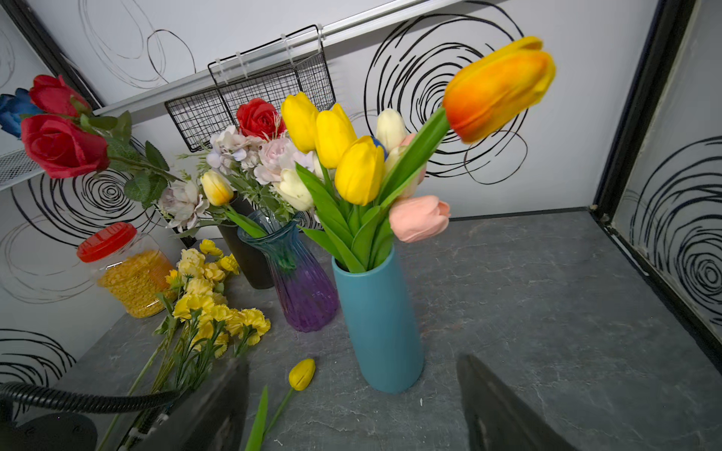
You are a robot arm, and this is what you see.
From the wrist camera, does the yellow-orange tulip at <496, 86> show up left or right of the gripper?
=> right
What is the remaining forward travel for the fingers to reach the yellow-orange tulip at <496, 86>, in inches? Number only.
=> 2.3
